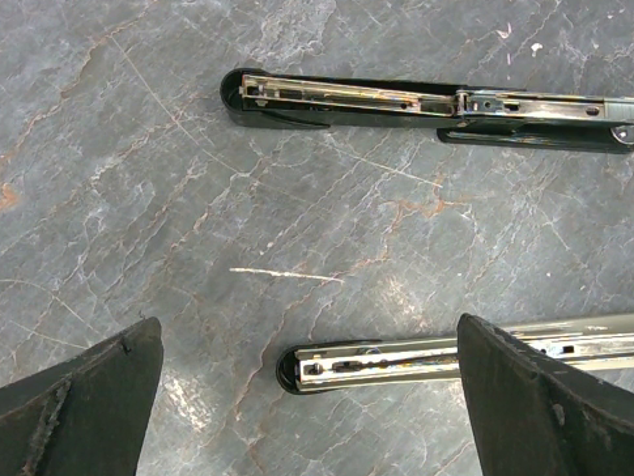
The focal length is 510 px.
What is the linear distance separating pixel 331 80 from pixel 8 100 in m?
0.187

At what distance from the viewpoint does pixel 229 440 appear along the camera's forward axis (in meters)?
0.292

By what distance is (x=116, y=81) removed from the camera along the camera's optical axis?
308 mm

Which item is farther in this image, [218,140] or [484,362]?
[218,140]

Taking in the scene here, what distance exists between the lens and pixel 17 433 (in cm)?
7.6

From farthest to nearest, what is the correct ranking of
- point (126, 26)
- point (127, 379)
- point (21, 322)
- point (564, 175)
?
point (564, 175), point (126, 26), point (21, 322), point (127, 379)

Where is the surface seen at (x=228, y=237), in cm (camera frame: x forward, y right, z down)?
(30.7, -5.3, 0.0)

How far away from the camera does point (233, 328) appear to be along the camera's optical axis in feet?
0.986

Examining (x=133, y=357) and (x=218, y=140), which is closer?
(x=133, y=357)

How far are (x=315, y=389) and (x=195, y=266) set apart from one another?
0.328 feet

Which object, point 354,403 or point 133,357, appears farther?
point 354,403

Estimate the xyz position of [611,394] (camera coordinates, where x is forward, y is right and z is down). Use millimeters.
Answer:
(88, 51, 27)

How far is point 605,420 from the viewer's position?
74 mm

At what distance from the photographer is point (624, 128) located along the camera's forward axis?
1.146ft

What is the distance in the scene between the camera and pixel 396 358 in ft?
0.945

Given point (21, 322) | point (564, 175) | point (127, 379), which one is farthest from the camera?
point (564, 175)

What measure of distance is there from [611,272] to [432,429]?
0.535 feet

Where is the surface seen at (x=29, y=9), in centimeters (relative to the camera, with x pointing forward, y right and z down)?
(30.5, -16.9, -13.4)

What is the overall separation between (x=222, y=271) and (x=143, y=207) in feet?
0.196

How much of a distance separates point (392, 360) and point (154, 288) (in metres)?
0.143

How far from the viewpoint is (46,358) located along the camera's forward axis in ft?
0.926

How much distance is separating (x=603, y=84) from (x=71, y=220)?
0.362 m

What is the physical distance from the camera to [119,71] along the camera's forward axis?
1.013 feet
